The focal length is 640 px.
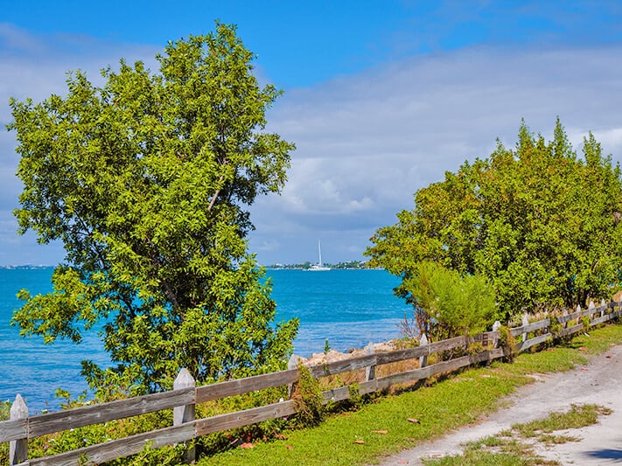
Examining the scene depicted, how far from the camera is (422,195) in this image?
1221 inches

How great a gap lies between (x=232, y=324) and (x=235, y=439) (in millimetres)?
5853

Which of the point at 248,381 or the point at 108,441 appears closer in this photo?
the point at 108,441

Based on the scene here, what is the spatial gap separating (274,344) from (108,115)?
25.8ft

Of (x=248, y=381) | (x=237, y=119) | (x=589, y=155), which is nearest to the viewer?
(x=248, y=381)

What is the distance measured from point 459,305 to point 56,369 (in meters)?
36.6

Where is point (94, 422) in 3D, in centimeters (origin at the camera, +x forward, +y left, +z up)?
(882, 295, -258)

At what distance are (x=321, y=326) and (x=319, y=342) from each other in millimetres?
16443

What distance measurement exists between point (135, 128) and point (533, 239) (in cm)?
1643

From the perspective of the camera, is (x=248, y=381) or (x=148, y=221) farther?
(x=148, y=221)

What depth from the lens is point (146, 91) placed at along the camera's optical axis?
65.5ft

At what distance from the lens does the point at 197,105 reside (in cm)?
1929

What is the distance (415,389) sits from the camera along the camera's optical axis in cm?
1632

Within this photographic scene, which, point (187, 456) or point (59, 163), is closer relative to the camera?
point (187, 456)

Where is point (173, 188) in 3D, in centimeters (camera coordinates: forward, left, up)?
(1652, 350, 114)

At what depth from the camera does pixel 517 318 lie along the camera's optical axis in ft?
91.4

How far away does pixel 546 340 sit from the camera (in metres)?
24.6

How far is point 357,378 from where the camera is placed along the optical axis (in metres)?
15.6

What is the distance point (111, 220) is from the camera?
16.8m

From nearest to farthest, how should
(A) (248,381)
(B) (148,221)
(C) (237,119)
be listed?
(A) (248,381) < (B) (148,221) < (C) (237,119)

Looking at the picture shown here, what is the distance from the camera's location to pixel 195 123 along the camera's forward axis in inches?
761

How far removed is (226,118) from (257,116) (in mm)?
966

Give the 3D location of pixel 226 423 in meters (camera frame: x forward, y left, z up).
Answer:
(10.79, 1.42, -3.18)
